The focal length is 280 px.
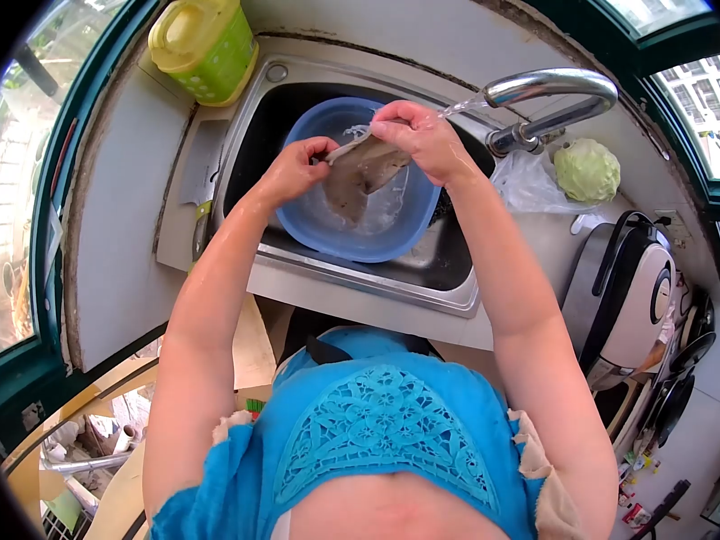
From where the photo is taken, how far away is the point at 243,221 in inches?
11.93

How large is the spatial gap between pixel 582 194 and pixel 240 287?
0.605m

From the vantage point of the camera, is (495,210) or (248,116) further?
(248,116)

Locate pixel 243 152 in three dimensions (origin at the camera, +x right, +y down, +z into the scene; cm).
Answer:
(-21.1, -21.0, 43.2)

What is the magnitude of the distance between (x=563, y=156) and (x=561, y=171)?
1.23 inches

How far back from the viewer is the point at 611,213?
0.475m

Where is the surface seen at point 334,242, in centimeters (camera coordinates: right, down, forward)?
(-5.2, -5.7, 56.6)

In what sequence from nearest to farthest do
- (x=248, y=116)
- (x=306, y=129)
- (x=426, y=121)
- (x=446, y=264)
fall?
(x=426, y=121) < (x=248, y=116) < (x=306, y=129) < (x=446, y=264)

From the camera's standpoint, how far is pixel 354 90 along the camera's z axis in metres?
0.440

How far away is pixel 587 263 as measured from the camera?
39.6cm

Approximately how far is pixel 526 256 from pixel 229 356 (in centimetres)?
36.5

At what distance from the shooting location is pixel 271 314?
1.102 meters

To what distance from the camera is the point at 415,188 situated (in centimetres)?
58.5

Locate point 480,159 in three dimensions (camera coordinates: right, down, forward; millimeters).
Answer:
(238, -225, 486)

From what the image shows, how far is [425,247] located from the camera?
65.2cm

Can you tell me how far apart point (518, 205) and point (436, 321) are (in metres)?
0.264

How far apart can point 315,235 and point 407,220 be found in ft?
0.636

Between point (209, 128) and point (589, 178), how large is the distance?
70.7 centimetres

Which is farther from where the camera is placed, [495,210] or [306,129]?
[306,129]

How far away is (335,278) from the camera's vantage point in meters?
0.453

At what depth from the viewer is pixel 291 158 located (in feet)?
1.020

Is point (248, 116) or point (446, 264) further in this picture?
point (446, 264)

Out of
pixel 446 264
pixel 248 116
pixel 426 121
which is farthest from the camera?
pixel 446 264
